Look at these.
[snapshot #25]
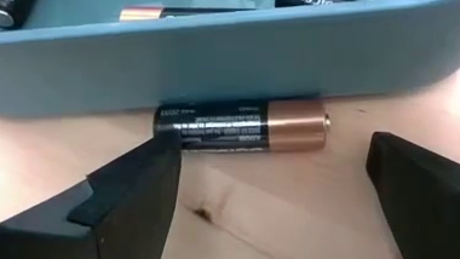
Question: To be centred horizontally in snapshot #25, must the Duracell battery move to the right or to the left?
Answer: right

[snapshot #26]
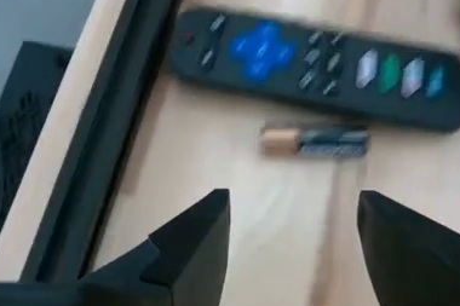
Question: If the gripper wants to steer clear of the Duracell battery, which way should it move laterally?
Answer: left

